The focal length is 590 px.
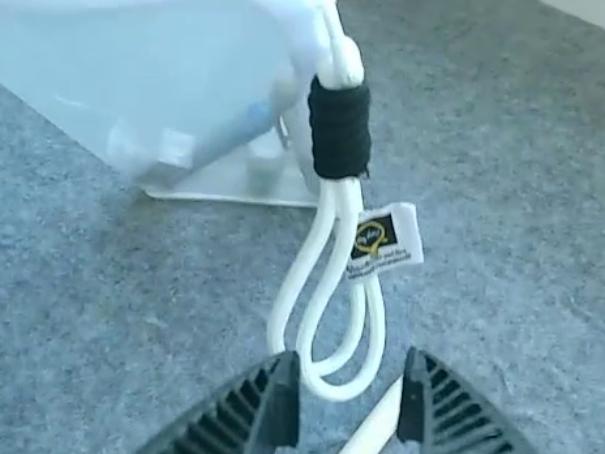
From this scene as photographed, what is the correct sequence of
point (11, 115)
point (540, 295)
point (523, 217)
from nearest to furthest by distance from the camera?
point (540, 295) → point (523, 217) → point (11, 115)

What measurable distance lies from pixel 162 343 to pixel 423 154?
18.9 cm

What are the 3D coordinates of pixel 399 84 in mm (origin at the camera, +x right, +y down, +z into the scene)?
(68, -100, 413)

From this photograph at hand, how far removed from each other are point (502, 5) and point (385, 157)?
0.704 ft

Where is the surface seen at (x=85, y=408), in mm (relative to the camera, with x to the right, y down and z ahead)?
(-93, 78, 257)

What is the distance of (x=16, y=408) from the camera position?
25.9cm

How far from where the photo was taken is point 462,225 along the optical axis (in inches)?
12.43

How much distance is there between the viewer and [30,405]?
0.260 metres

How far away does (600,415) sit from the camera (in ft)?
0.775

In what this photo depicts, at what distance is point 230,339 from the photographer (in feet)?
0.903

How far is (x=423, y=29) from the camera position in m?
0.461

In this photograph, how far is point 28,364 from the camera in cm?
27.4

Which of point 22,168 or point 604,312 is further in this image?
point 22,168

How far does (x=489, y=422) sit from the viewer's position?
0.099 m

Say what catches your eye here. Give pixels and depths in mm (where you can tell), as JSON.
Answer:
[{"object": "black band", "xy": [339, 124]}, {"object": "small printed tag", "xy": [380, 239], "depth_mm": 178}]

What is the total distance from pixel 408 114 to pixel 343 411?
0.215 m

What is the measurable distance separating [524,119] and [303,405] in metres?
0.242

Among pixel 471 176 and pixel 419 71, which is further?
pixel 419 71
